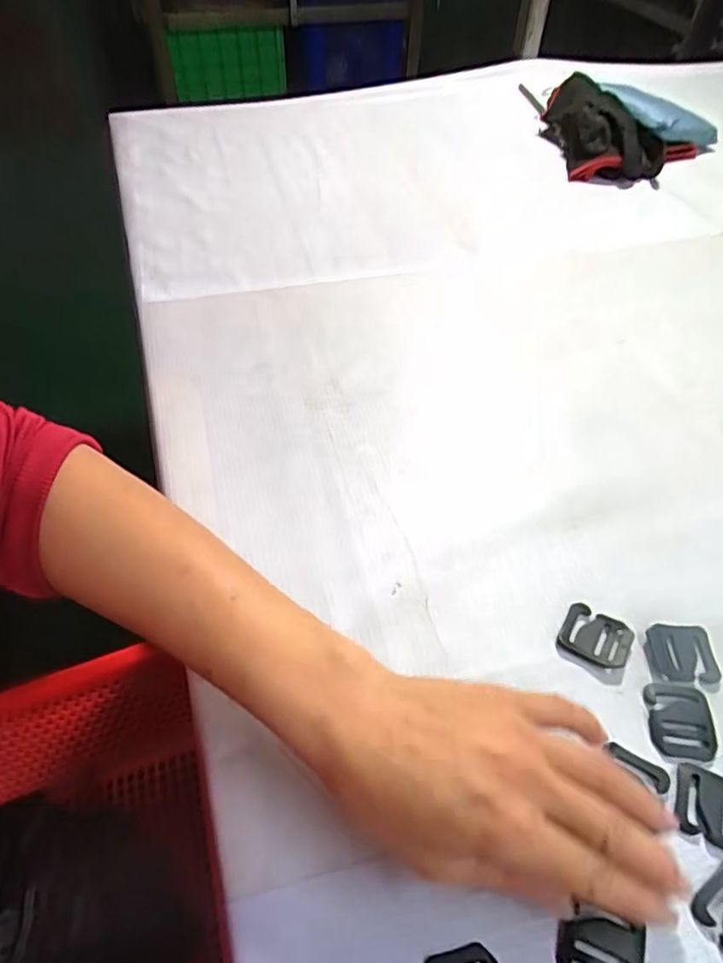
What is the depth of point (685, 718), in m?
0.288
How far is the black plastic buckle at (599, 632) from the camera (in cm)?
31.7
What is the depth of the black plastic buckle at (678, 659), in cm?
31.3
